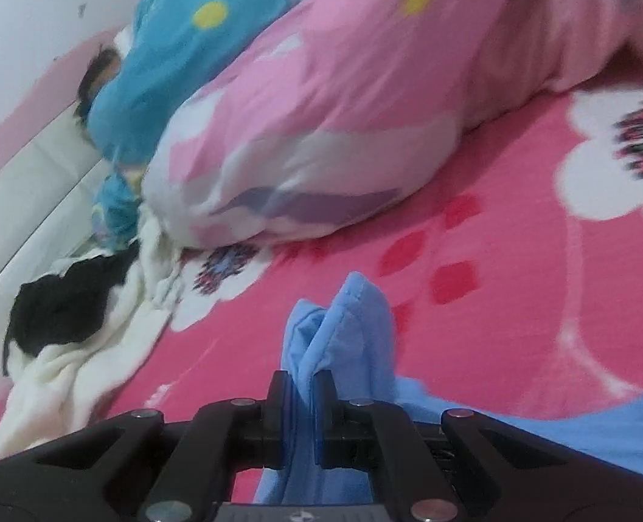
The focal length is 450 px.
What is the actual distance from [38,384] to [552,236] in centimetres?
58.8

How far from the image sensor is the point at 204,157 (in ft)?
1.642

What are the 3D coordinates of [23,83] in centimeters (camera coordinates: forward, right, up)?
(109.1, -89.6, 54.9)

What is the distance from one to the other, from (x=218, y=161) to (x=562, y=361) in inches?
15.56

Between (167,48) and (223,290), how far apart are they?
0.392 metres

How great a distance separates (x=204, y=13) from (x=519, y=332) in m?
0.644

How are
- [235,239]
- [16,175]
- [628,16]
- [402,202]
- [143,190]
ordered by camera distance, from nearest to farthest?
1. [628,16]
2. [402,202]
3. [235,239]
4. [143,190]
5. [16,175]

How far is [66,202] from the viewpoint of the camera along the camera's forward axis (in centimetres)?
108.2

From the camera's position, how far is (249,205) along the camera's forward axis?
504 millimetres

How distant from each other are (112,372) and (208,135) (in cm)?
33.1

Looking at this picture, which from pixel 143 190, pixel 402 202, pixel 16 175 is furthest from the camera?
pixel 16 175

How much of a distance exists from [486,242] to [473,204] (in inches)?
2.21

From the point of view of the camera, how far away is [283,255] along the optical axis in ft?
1.789

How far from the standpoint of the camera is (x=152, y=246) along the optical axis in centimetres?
70.0

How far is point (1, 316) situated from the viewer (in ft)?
2.941

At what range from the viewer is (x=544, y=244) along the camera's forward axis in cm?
31.2

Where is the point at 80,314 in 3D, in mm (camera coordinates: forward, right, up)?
(567, -334, -73)

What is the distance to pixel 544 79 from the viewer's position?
0.405m

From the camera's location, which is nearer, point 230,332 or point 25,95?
point 230,332

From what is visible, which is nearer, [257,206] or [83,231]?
[257,206]

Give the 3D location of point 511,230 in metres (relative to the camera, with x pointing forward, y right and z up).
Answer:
(0.344, 0.153, 0.025)

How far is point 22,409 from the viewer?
44.9 centimetres

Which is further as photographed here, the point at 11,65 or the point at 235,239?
the point at 11,65
